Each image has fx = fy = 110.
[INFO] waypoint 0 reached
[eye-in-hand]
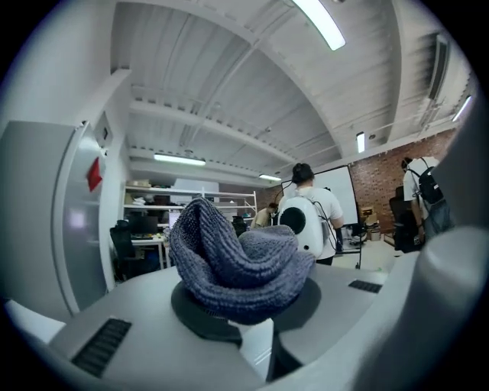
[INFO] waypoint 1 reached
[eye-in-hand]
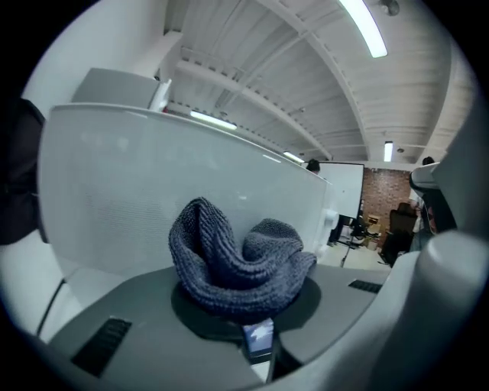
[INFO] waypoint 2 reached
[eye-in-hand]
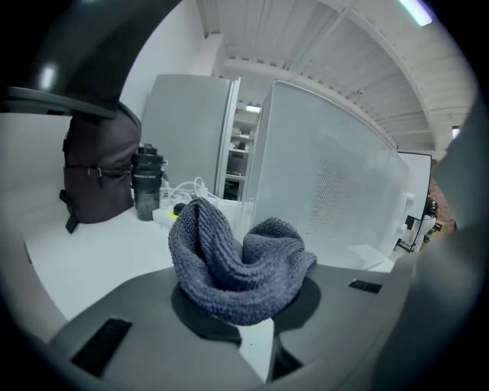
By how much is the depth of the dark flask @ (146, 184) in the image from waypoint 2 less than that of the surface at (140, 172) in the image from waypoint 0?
8 feet
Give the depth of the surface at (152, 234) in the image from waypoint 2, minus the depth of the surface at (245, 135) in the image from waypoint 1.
-12 feet
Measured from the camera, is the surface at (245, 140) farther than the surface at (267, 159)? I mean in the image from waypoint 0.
no
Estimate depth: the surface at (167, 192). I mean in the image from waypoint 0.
9 feet
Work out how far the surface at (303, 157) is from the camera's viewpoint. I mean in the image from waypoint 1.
15 feet
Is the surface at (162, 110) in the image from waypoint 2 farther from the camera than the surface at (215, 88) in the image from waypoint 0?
no
